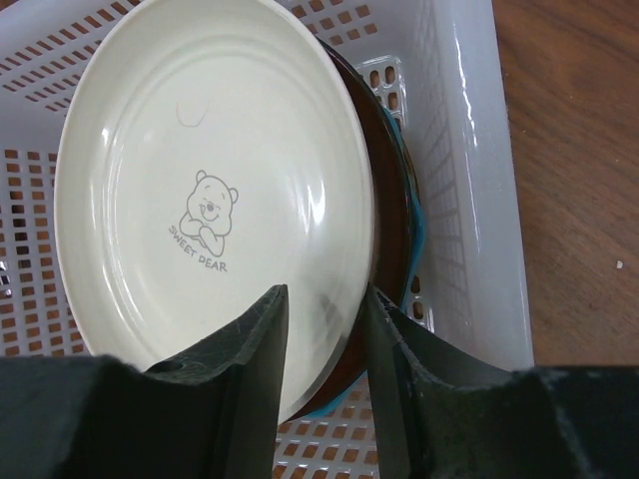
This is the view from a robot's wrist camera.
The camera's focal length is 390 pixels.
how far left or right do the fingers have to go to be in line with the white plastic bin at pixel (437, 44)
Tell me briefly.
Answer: About 0.039 m to the right, I think.
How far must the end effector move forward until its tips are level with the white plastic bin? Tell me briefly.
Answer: 0.057 m ahead.
